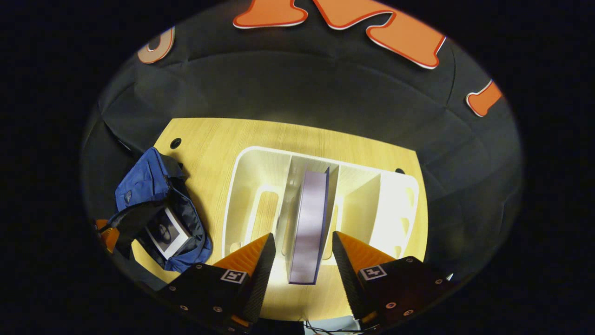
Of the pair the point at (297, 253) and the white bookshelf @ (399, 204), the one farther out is the white bookshelf @ (399, 204).
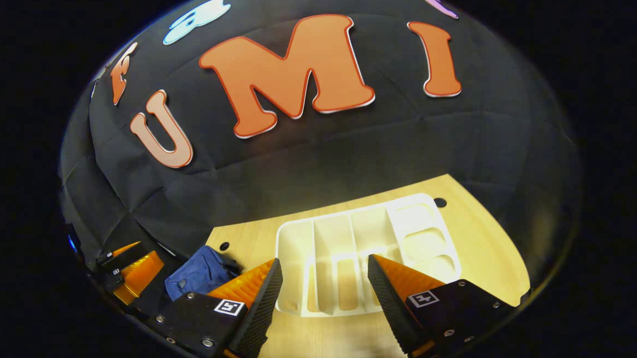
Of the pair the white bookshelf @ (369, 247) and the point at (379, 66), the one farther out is the white bookshelf @ (369, 247).
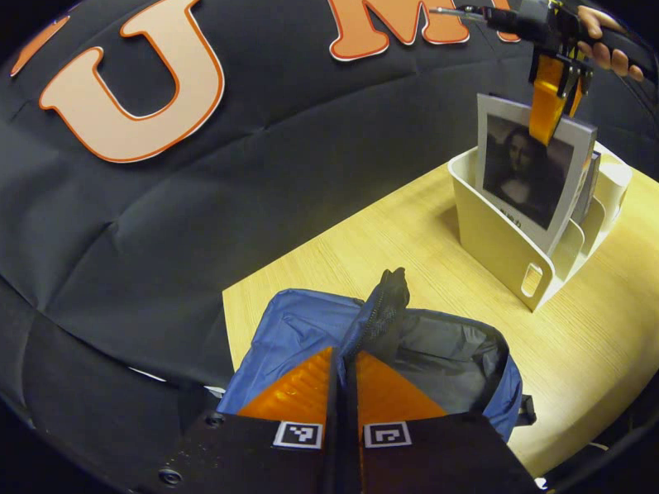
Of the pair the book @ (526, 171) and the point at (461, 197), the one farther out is the point at (461, 197).
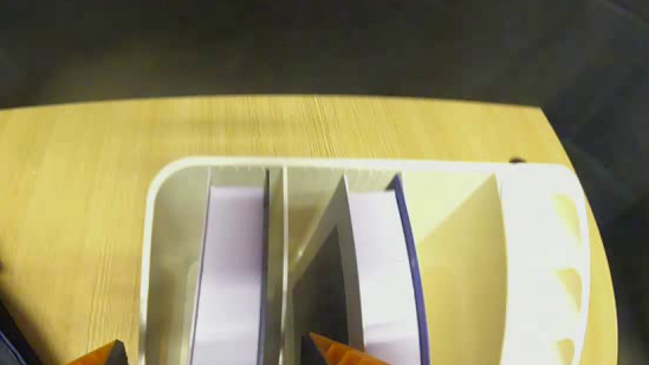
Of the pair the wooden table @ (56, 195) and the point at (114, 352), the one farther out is the wooden table @ (56, 195).
